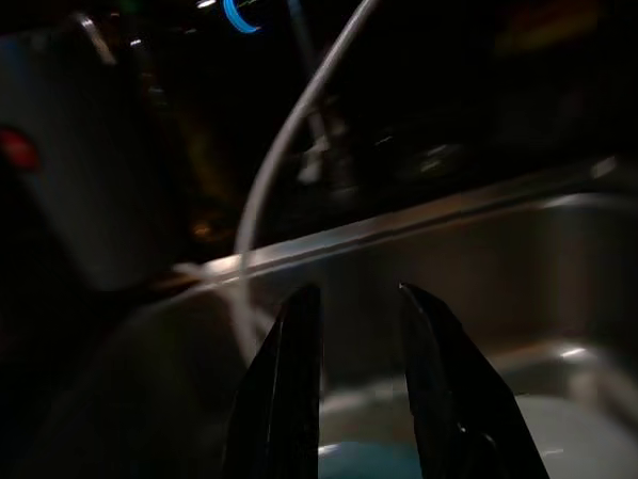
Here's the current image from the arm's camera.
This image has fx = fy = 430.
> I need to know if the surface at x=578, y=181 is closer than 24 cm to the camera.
no
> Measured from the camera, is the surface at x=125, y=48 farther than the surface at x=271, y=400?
yes
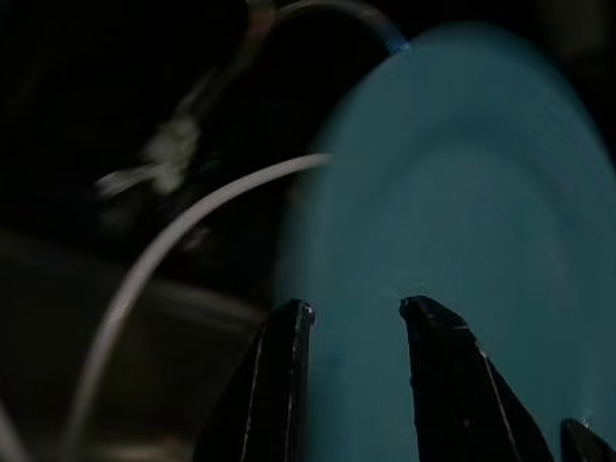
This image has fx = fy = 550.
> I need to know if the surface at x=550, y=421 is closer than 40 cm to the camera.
yes
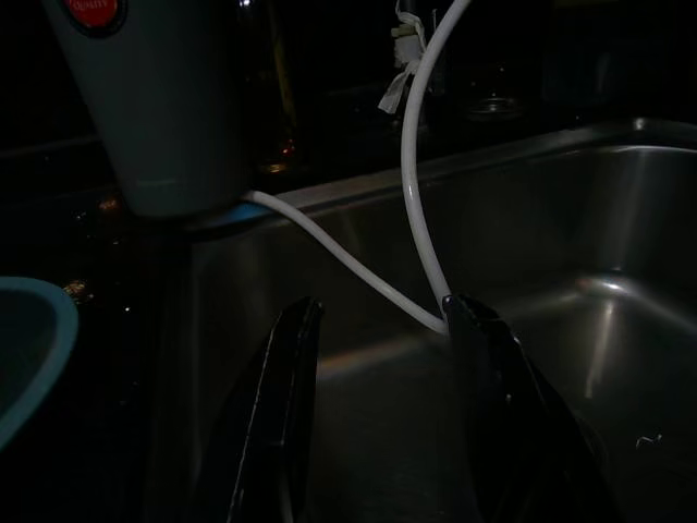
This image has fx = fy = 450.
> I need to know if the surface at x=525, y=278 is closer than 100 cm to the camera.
yes
